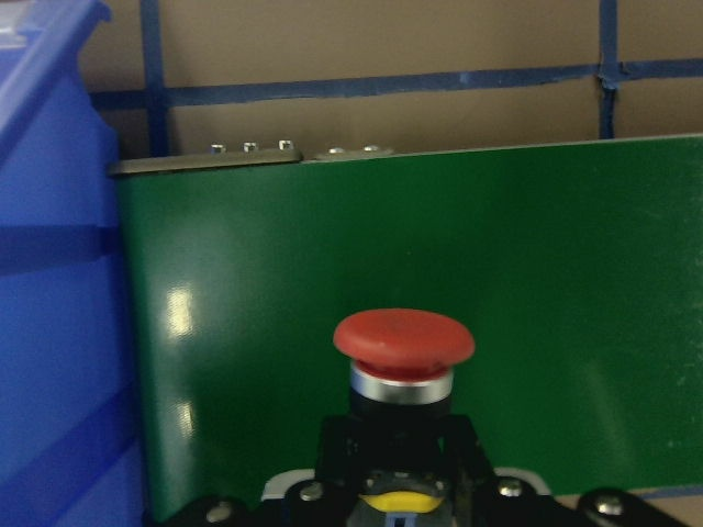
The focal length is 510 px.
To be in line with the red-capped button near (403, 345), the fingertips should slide 0.2 centimetres right.
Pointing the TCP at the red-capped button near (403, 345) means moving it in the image up.
